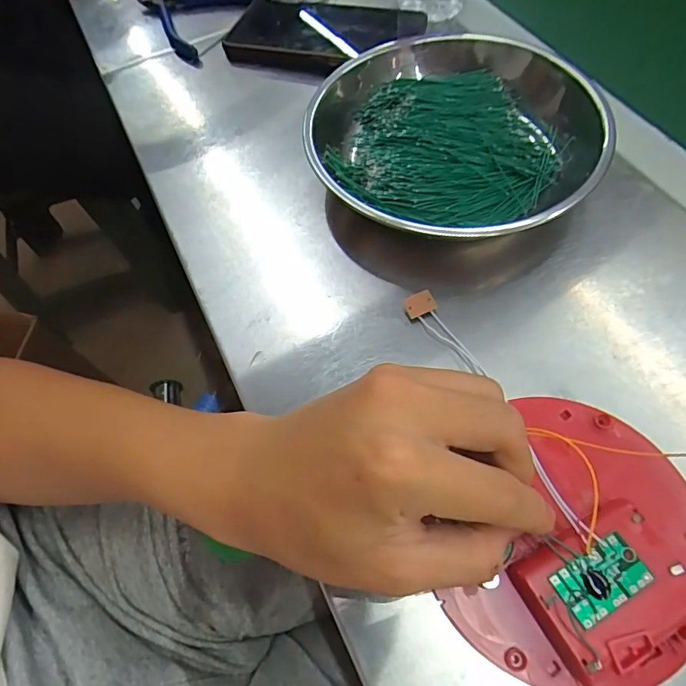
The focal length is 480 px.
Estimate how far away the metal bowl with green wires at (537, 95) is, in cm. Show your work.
Endpoints: (303, 137), (617, 137)
Physical size: about 21.7 cm
Size in pixels = 617 - 303 = 314 px
Depth = focal length * physical size / size in pixels = 480 * 21.7 / 314 = 33.2 cm
